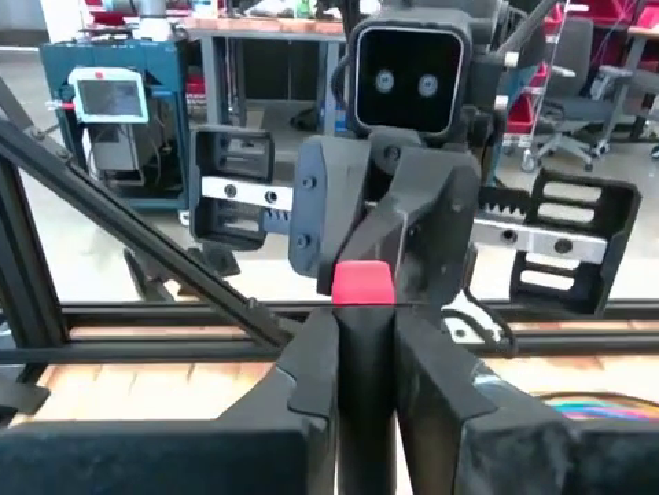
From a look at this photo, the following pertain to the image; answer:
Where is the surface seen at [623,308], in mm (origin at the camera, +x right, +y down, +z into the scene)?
(335, 69, 505)

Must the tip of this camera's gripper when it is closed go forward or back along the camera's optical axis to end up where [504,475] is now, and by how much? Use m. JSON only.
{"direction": "back", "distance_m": 0.059}

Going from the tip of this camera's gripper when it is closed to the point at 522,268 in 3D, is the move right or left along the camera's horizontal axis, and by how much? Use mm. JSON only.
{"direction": "right", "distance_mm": 74}

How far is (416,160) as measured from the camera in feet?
0.55

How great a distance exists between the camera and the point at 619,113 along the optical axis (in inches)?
134.39

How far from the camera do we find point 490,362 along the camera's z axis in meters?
0.45

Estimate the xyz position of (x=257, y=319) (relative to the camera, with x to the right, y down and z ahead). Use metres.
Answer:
(-0.068, 0.068, 0.416)

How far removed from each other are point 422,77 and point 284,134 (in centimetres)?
278.2

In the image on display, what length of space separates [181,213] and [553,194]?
2.31 m

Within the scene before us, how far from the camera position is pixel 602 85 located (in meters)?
3.42

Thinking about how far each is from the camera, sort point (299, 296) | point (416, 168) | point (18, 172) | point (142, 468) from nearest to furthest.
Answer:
1. point (142, 468)
2. point (416, 168)
3. point (18, 172)
4. point (299, 296)

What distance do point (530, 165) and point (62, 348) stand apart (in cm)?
341.9

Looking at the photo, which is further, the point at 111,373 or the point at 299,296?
the point at 299,296

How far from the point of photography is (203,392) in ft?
1.31

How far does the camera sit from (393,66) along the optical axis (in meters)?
0.18

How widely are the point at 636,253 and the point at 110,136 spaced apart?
2817mm

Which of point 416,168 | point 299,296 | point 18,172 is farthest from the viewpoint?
point 299,296

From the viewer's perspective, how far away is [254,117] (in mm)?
3080

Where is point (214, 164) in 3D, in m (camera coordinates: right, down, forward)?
(-0.055, -0.040, 0.212)

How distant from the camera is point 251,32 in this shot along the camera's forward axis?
2.00 m

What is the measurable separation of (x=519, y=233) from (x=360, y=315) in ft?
0.35

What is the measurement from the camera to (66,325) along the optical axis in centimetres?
42.5

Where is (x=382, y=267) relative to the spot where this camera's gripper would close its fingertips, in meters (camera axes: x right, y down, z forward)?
(0.004, -0.014, 0.001)

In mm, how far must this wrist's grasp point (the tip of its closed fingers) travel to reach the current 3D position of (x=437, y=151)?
84

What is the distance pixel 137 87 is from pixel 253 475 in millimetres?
2337

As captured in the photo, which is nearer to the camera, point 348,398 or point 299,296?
point 348,398
